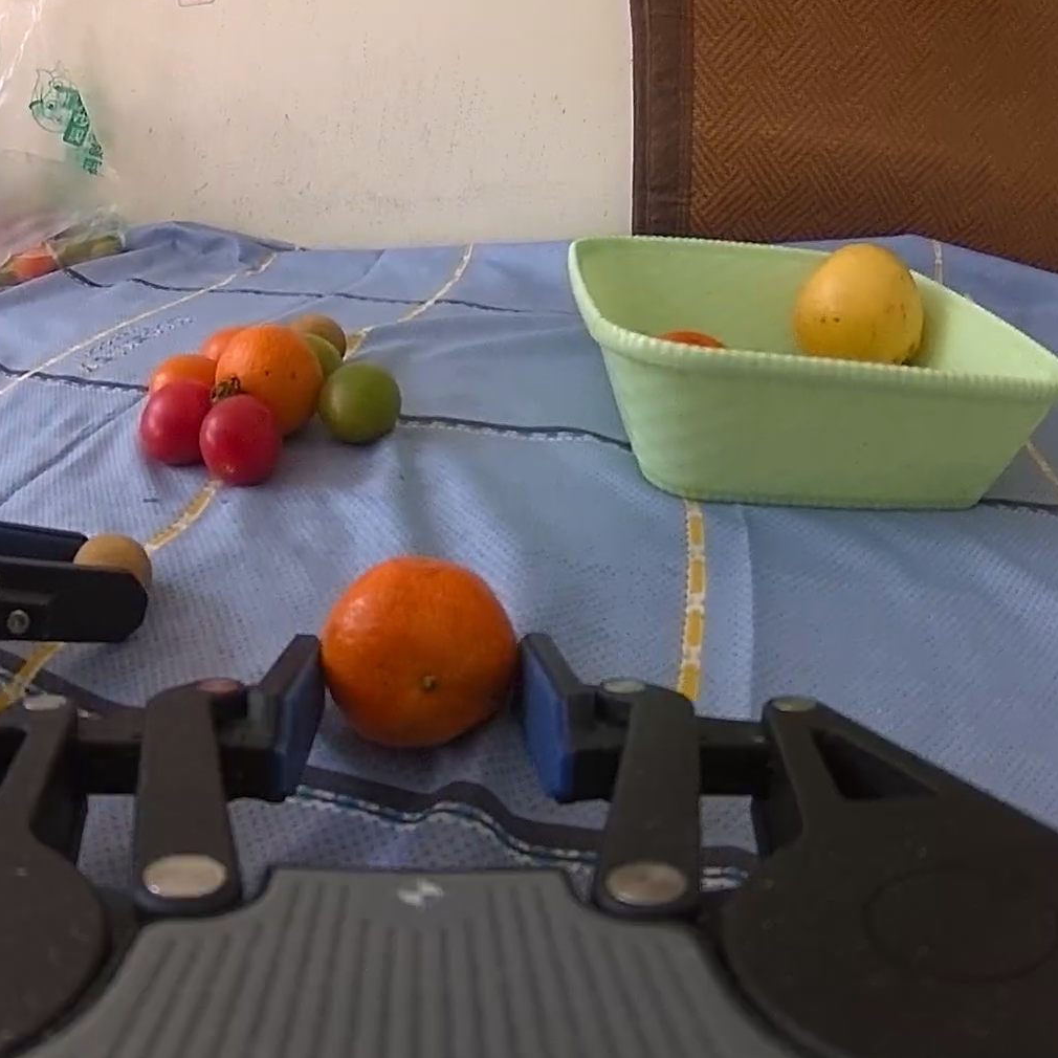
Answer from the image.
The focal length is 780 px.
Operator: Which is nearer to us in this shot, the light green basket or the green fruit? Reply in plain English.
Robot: Checking the light green basket against the green fruit, the one with less depth is the light green basket.
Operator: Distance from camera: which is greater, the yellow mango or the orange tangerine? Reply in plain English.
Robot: Comparing the orange tangerine and the yellow mango, the more distant object is the yellow mango.
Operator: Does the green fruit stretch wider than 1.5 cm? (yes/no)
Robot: yes
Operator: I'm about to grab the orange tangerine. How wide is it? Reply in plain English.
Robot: The orange tangerine measures 3.5 cm across.
